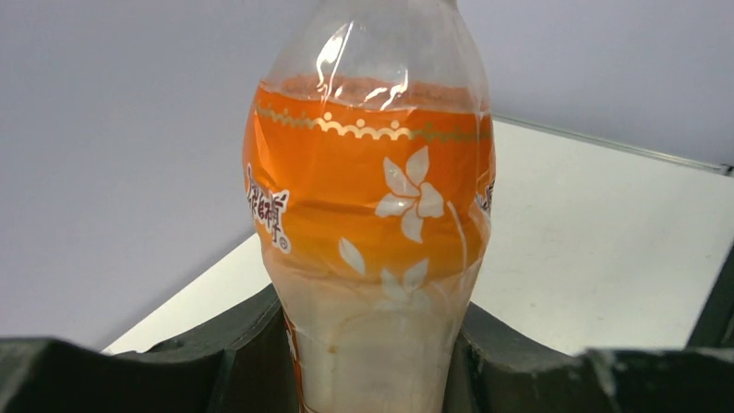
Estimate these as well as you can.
Input: How far am I from the orange drink bottle, measured at the fingertips? Round it. Say it as you would aloud.
Output: Four inches.
